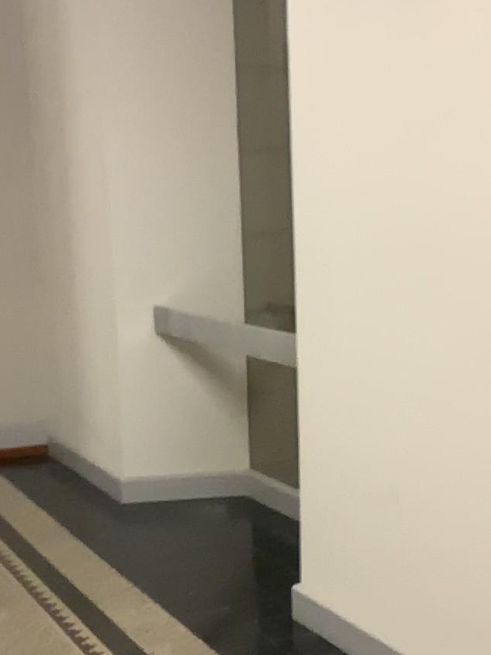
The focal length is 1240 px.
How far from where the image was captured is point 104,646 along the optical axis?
4067mm

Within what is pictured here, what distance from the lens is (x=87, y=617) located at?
4.33 m

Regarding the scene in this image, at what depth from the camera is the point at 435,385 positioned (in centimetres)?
343

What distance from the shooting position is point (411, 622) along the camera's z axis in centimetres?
362

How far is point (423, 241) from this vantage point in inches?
135

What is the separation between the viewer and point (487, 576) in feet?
10.7

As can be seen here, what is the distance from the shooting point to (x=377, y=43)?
11.7 ft

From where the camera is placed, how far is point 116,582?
4672 mm
